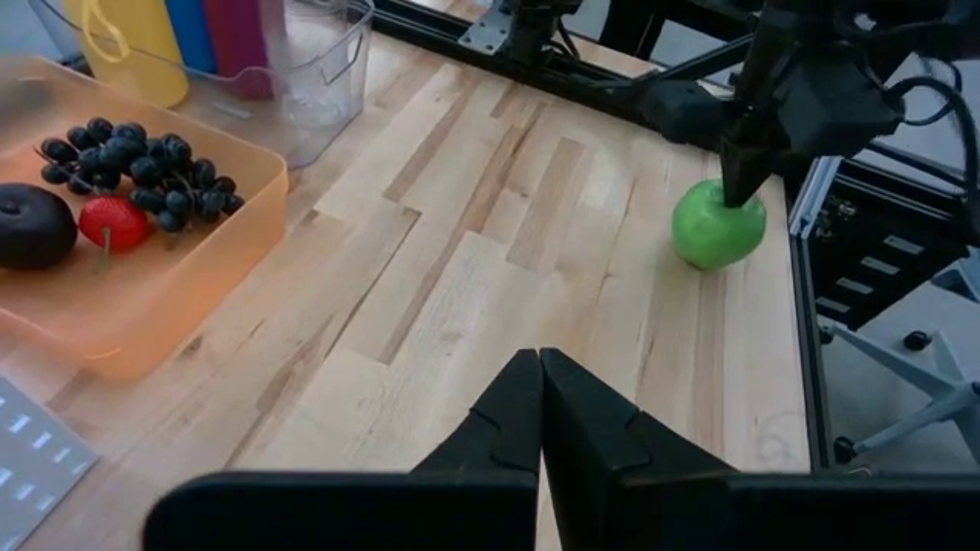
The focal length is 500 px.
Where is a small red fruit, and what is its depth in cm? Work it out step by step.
Location: (111, 213)
Edge pixels: (98, 244), (129, 202)
Size in the image = √((129 − 98)² + (244 − 202)²) = 52 px
Actual size ≈ 3.7 cm
Depth = focal length × actual size / size in the image = 500 × 3.7 / 52 = 35.6 cm
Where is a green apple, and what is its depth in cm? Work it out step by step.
Location: (720, 231)
Edge pixels: (718, 179), (718, 268)
Size in the image = 268 − 179 = 89 px
Actual size ≈ 8.1 cm
Depth = focal length × actual size / size in the image = 500 × 8.1 / 89 = 45.5 cm
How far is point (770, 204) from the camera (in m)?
0.58
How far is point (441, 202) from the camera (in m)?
0.47
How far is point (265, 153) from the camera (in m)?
0.38
